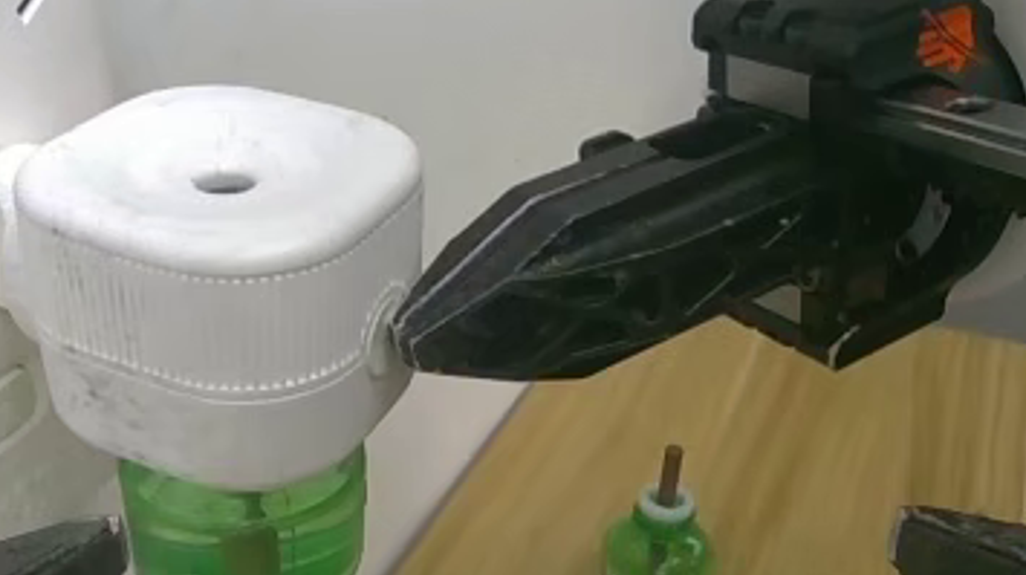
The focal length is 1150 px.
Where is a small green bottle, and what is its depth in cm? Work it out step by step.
Location: (657, 553)
Edges: (609, 532), (709, 543)
Apparent size = sqrt((709 - 609)^2 + (543 - 532)^2) = 101 px
True size: about 4.0 cm
Depth = focal length * true size / apparent size = 1150 * 4.0 / 101 = 45.5 cm
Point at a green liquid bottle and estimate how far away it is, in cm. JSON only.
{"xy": [226, 559], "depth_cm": 18.0}
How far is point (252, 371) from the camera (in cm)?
15.3
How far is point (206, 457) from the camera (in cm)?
16.1
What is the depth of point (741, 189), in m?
0.172
